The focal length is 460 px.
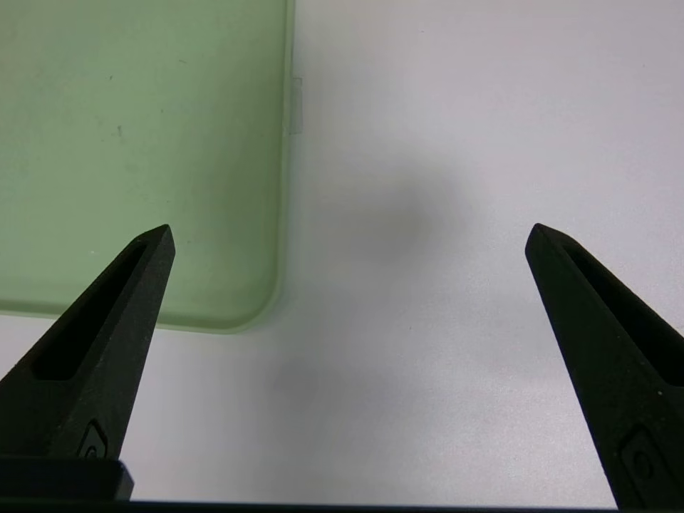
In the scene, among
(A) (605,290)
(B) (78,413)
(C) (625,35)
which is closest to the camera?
(B) (78,413)

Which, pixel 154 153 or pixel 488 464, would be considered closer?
pixel 488 464

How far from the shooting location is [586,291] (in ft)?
0.315

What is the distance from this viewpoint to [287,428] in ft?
0.831

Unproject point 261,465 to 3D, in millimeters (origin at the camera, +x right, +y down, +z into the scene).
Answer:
(-46, 118, 256)

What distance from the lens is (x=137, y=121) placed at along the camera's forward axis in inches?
10.46

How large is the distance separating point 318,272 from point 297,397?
70 mm

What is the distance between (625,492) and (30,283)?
0.316 meters

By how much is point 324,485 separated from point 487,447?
0.291ft

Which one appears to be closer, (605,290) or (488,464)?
(605,290)

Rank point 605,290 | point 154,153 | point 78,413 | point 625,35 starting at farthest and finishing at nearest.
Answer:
1. point 154,153
2. point 625,35
3. point 605,290
4. point 78,413

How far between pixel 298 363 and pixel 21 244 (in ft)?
0.636

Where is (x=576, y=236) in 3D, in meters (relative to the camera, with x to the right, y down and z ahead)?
(0.113, -0.009, 0.231)

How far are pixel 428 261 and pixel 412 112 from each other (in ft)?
0.255

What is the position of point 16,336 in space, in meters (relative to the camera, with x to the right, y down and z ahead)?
(-0.211, 0.052, 0.282)

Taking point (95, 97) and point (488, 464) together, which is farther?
point (95, 97)

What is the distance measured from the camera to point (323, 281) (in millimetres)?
250

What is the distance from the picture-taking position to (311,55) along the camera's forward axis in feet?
0.824

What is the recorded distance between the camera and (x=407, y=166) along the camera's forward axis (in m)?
0.243

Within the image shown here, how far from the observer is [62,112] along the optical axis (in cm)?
27.4

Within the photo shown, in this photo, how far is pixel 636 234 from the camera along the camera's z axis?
22.7cm

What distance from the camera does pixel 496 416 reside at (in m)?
0.236

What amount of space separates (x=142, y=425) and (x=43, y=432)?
0.234m
